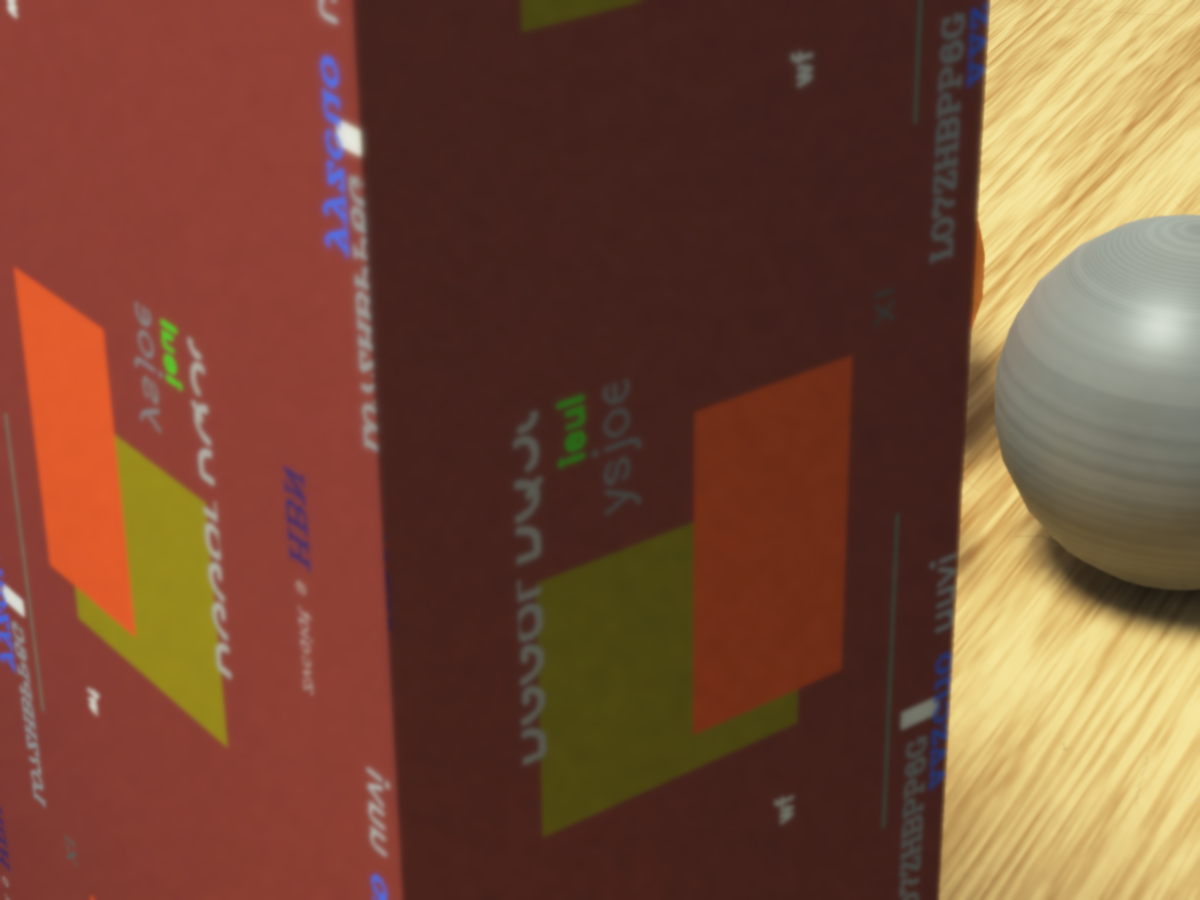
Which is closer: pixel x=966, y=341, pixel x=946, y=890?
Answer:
pixel x=966, y=341
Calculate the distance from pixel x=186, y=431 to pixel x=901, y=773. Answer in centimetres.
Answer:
7.9cm
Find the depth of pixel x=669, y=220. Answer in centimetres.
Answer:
22.1cm
